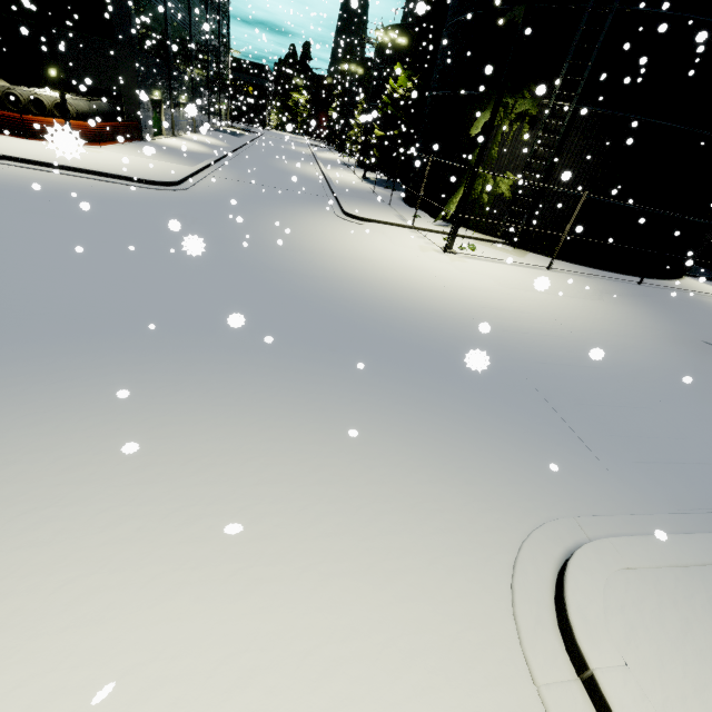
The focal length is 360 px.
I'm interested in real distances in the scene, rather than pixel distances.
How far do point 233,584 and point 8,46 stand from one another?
33804 millimetres

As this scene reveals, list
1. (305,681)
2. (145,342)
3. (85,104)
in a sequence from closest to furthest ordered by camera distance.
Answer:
(305,681) → (145,342) → (85,104)

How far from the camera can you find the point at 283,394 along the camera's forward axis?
17.6ft

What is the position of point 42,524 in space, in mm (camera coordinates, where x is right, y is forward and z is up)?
(-2849, 3238, -1533)

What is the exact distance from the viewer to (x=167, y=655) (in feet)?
8.67

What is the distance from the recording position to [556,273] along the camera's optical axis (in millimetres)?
15234

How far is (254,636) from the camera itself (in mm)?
2844

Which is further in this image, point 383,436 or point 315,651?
point 383,436

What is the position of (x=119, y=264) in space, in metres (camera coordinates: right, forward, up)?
(-5.35, 8.06, 2.08)

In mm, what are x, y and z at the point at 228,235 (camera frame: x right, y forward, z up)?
(-4048, 11312, 3836)

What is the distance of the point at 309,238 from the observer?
41.9 feet

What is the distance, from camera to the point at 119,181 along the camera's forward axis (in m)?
14.1

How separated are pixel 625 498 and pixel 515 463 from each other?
1518mm

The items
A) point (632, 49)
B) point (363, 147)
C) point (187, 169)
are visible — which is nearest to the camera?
point (632, 49)

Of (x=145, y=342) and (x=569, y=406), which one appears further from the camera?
(x=569, y=406)

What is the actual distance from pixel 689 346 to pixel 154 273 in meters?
15.1

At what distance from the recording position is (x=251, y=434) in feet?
15.1

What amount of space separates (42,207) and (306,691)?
1330cm

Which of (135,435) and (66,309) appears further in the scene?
(66,309)

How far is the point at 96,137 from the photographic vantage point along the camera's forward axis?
62.6ft

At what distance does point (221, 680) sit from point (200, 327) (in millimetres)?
5198

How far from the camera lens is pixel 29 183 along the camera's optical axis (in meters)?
11.9

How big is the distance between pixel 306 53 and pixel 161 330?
94542mm
